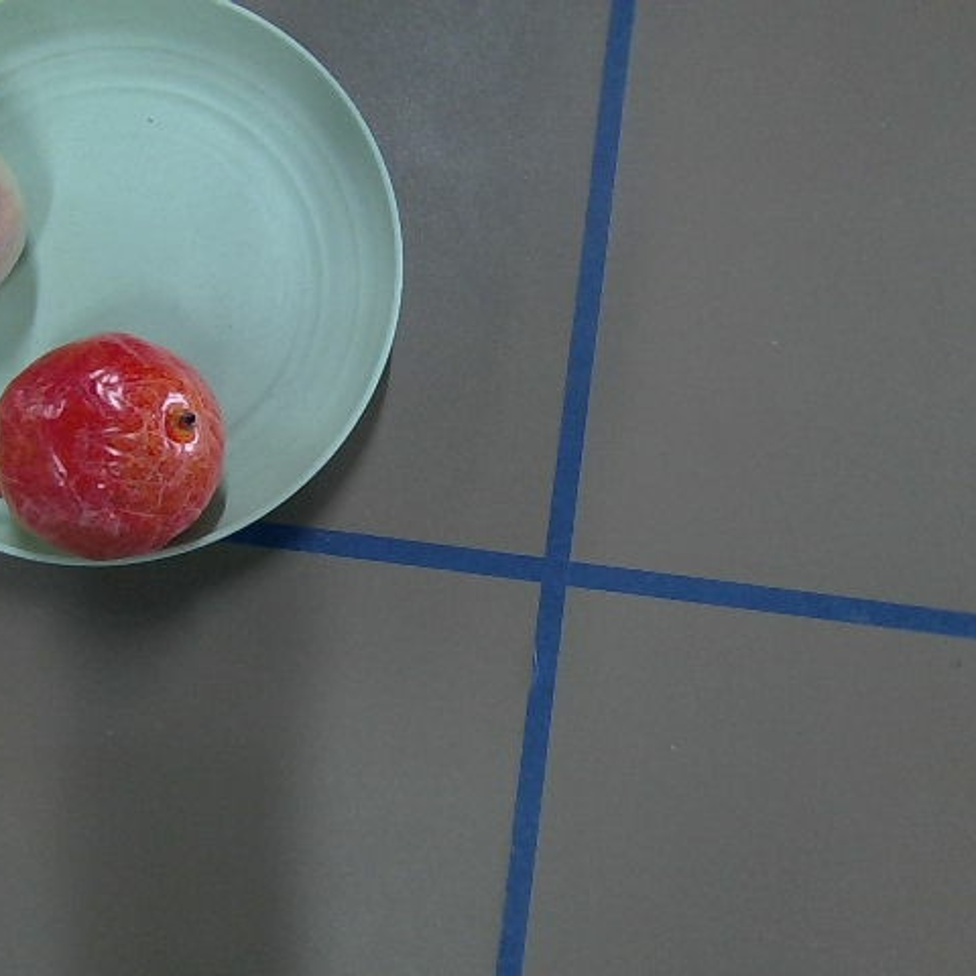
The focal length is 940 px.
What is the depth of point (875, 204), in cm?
39.8
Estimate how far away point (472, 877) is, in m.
0.374
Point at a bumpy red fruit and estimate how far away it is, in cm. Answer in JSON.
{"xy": [104, 448], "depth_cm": 30.7}
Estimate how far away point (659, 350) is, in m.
0.392
